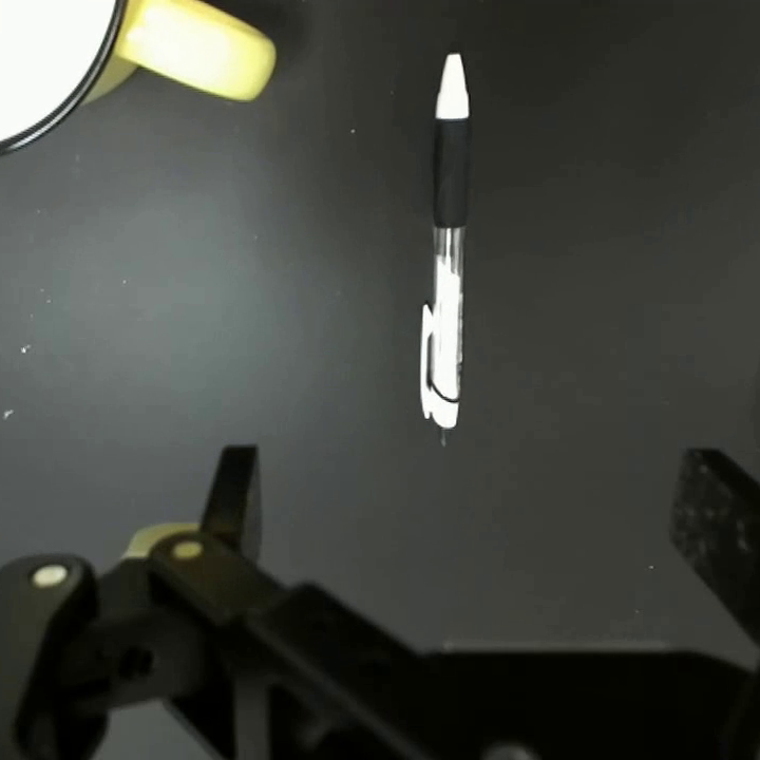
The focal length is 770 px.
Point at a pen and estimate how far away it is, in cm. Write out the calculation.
Location: (442, 312)
Edges: (438, 425), (453, 54)
Size in pixels = √((453 − 438)² + (425 − 54)²) = 371 px
Actual size ≈ 13.0 cm
Depth = focal length × actual size ÷ size in pixels = 770 × 13.0 ÷ 371 = 27.0 cm
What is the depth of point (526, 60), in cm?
24.8
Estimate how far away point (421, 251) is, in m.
0.274
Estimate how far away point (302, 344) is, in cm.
28.8
